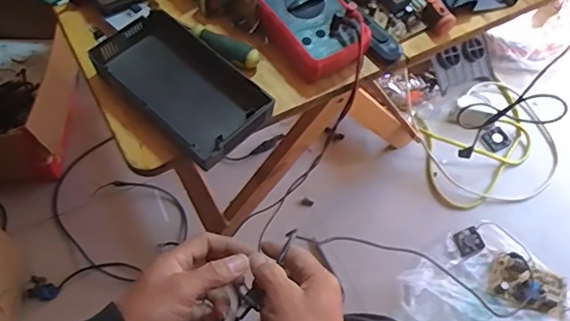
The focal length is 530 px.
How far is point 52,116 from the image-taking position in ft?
3.161

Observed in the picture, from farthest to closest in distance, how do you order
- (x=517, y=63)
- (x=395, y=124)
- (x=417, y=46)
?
1. (x=517, y=63)
2. (x=395, y=124)
3. (x=417, y=46)

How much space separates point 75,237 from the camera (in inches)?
40.76

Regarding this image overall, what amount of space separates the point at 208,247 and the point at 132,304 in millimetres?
96

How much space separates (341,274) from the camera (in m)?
1.027

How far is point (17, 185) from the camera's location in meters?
1.040

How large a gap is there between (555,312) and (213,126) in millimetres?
825

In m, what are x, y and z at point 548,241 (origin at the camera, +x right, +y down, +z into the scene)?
(0.537, 0.164, 1.072)

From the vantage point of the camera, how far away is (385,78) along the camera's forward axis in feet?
3.888

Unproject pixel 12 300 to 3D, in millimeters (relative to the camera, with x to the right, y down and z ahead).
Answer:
(-468, 241, 892)

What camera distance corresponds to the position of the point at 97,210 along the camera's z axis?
3.469 feet

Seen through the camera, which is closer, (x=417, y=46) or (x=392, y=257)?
(x=417, y=46)

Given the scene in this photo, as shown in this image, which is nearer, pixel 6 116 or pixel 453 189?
pixel 6 116

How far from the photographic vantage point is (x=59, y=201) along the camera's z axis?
1045 mm

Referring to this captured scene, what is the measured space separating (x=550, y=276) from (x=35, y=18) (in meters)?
1.213

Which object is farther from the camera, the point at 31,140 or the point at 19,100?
the point at 19,100

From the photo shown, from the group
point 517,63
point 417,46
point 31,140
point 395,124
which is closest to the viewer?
point 417,46

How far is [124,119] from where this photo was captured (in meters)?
0.544

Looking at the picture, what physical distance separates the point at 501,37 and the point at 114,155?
3.094 ft

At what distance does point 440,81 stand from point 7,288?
0.965 m

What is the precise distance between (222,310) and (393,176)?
73.3 cm

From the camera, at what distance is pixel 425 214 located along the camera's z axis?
109.9cm

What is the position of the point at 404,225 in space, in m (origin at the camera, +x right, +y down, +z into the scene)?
(0.248, 0.135, 1.091)
